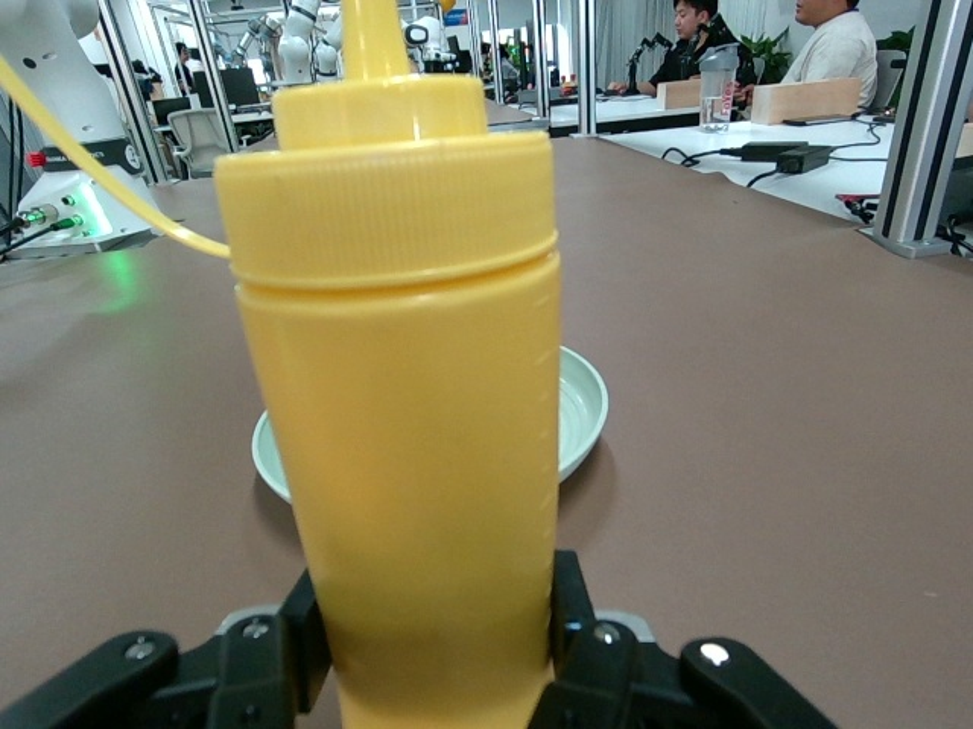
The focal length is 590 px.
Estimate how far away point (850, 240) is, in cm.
61.0
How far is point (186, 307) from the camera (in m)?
0.62
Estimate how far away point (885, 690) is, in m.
0.19
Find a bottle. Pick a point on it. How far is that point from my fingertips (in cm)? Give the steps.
Where the fingertips would meet: at (451, 581), depth ~ 16.4 cm
Bottle: at (402, 378), depth ~ 8.0 cm
Forward = object depth - fingertip depth = 8.0 - 16.4 = -8.4 cm
Right of the fingertips ~ -0.1 cm
Down from the fingertips ~ -5.8 cm
Total distance = sqrt(forward**2 + right**2 + down**2) = sqrt((-8.4)**2 + (-0.1)**2 + (-5.8)**2) = 10.2 cm
